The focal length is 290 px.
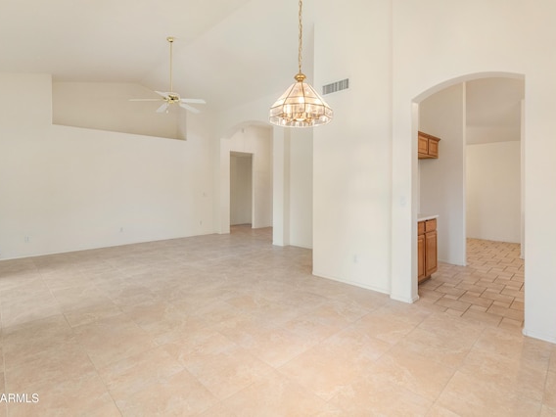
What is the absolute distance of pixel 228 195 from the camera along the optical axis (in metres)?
9.25

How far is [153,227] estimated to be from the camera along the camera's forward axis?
7943 mm

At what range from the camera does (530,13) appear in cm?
260

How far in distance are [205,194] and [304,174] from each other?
136 inches

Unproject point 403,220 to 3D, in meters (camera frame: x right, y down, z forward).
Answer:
(1.54, 0.15, 3.53)

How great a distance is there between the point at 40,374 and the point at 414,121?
4.31 meters

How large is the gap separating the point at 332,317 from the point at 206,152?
7.13 meters

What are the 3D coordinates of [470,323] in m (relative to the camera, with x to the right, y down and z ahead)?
(1.97, 1.18, 2.93)

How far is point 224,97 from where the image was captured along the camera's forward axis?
7835mm

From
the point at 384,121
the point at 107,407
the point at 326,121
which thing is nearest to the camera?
the point at 107,407

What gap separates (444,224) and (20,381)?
19.9 feet

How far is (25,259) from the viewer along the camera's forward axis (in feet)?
19.1

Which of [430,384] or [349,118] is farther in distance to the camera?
[349,118]

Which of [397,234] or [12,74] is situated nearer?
[397,234]

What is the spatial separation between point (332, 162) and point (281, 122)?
54.8 inches

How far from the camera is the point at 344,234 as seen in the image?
13.9ft

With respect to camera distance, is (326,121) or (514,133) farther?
(514,133)

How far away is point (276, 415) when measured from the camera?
5.74 feet

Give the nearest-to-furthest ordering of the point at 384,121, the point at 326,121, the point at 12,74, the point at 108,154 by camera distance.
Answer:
the point at 326,121 < the point at 384,121 < the point at 12,74 < the point at 108,154

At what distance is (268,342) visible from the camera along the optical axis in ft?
8.60

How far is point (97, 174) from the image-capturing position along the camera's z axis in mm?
6895

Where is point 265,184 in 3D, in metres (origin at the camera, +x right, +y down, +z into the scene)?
(-0.44, -0.89, 10.73)

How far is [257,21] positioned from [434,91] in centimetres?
312
